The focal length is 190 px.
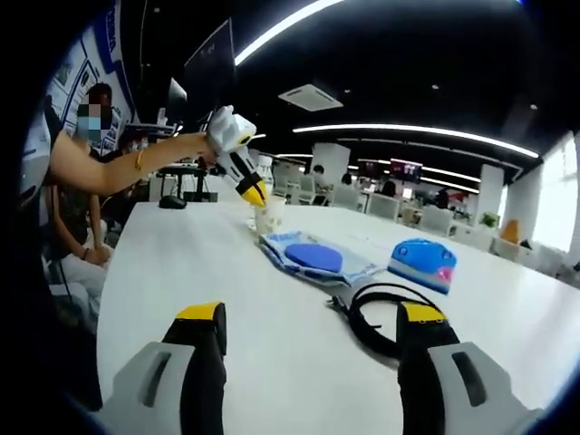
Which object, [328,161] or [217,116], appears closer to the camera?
[217,116]

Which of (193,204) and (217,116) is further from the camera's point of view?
(193,204)

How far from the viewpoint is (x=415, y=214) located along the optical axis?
2.701 metres

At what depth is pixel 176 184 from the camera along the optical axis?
1445 millimetres

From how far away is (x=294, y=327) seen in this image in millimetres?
169

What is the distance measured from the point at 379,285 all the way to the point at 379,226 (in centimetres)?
65.7

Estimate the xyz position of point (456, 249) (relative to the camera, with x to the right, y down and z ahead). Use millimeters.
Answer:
(637, 122, 642)

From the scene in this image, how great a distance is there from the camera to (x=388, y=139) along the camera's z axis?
4253mm

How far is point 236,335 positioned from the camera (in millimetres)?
140

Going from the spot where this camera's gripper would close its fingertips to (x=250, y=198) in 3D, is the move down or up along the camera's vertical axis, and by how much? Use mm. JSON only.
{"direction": "up", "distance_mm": 100}

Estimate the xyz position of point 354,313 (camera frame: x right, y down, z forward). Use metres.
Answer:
(0.050, 0.097, 0.184)

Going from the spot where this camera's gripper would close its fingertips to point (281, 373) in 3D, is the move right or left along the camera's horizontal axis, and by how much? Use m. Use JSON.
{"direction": "left", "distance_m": 0.031}

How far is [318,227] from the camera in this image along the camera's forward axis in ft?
2.075

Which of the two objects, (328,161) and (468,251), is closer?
(468,251)

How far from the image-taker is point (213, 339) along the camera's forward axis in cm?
6.8

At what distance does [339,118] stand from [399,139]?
1546 mm

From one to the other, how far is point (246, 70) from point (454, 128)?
13.904ft

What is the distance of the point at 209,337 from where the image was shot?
0.067 m

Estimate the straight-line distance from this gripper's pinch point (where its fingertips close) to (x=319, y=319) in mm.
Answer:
77

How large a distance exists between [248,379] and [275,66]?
364.9 cm

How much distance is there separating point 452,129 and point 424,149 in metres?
1.299

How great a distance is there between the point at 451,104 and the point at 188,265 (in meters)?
3.860

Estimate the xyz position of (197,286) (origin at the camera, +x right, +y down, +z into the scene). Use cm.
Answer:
(-13.1, 7.8, 19.3)

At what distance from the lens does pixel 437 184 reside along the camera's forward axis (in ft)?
13.620

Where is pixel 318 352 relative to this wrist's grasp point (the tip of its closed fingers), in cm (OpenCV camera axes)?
(-0.2, 5.8, 1.2)

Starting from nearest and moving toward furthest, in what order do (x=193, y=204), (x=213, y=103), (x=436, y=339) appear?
(x=436, y=339), (x=193, y=204), (x=213, y=103)

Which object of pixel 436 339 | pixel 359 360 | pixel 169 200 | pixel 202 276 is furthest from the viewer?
pixel 169 200
